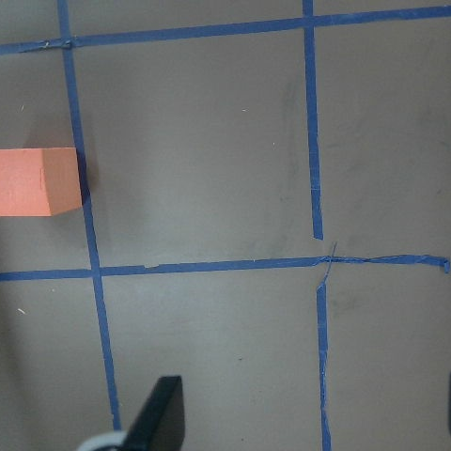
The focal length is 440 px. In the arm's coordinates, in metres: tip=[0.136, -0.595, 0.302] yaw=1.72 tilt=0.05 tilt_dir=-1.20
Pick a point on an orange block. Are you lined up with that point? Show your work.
Orange block: at (33, 182)
Where the gripper would land: (308, 248)
Error right in the image ≈ -0.252 m
Error up in the image ≈ 0.075 m
Image right, in the arm's axes = (cos(yaw), sin(yaw)) = (cos(1.72), sin(1.72)) = (-0.149, 0.989)
Image up, in the arm's axes = (-sin(yaw), cos(yaw)) = (-0.989, -0.149)
Move = error right × image right + error up × image up = -0.252 × (-0.149, 0.989) + 0.075 × (-0.989, -0.149) = (-0.037, -0.260) m
New position = tip + move = (0.136, -0.595) + (-0.037, -0.260) = (0.099, -0.855) m
Length of the move = √((-0.037)² + (-0.260)²) = 0.263 m
Lined up (within 0.02 m)? 0.263 ≥ 0.02, so no
